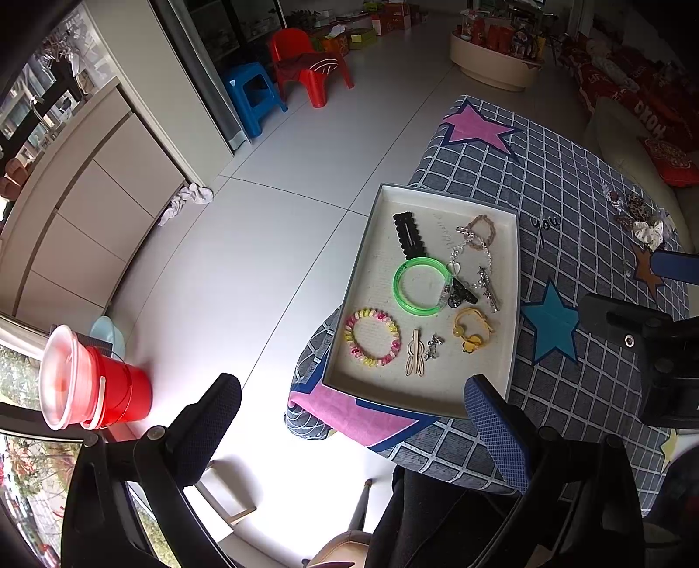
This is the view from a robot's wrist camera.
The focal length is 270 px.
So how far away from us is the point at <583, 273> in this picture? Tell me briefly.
The depth is 12.5 inches.
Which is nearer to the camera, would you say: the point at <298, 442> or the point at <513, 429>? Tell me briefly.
Going with the point at <513, 429>.
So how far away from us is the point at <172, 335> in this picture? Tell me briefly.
Its depth is about 39.3 inches.
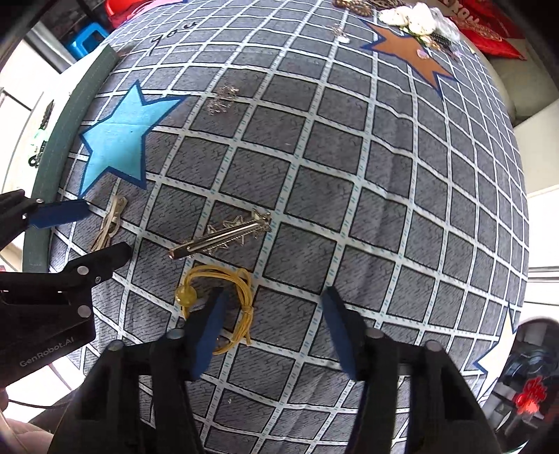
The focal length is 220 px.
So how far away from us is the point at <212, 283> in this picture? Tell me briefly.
The depth is 5.0 inches.
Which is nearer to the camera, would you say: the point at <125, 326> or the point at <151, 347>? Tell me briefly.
Going with the point at <151, 347>.
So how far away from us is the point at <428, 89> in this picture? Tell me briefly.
Its depth is about 5.5 inches.
